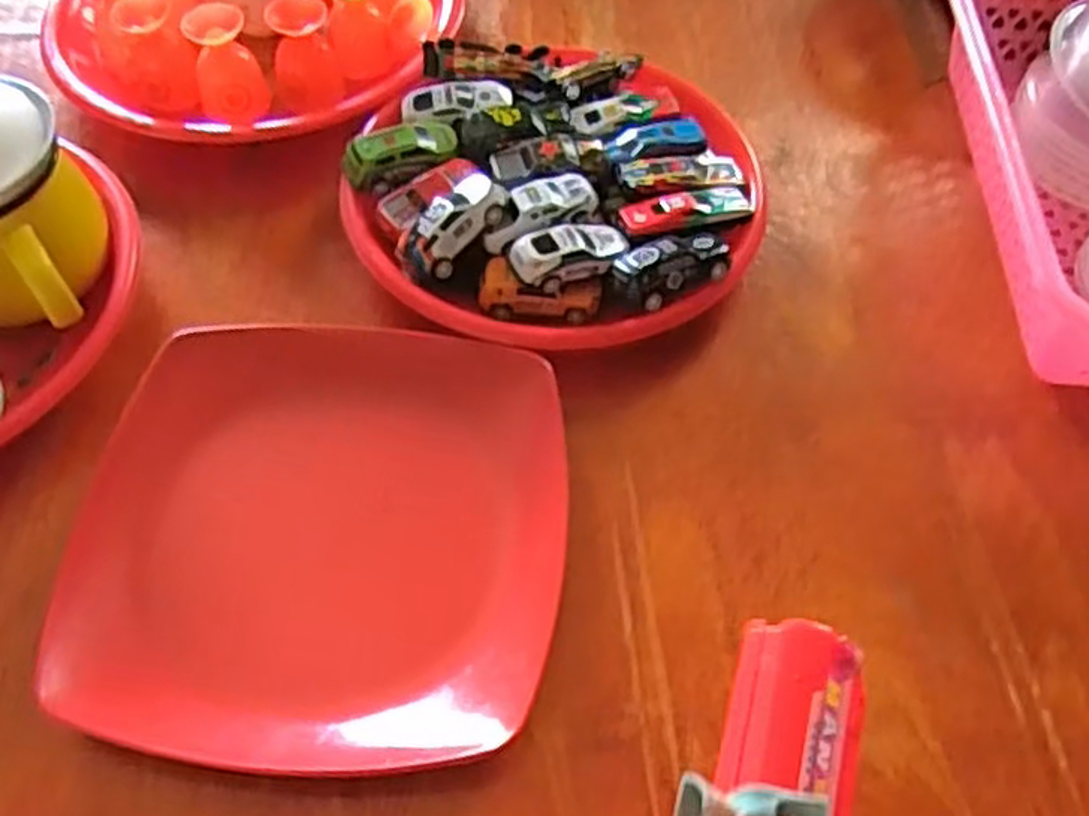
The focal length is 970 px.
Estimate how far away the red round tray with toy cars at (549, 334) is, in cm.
53.9
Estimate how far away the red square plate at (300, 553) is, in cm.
43.2
